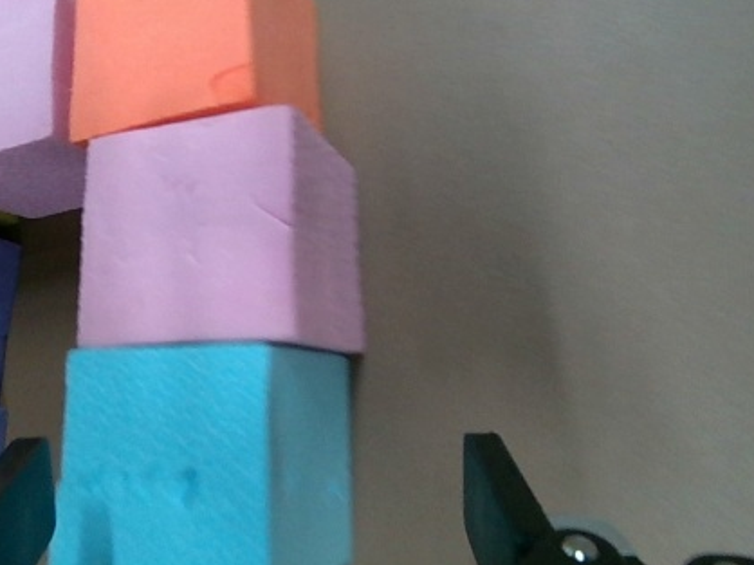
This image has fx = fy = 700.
Prompt: What is the lateral distance, with direction, from the gripper tips to the light blue block seen at (202, 490)?
Response: left by 0.012 meters

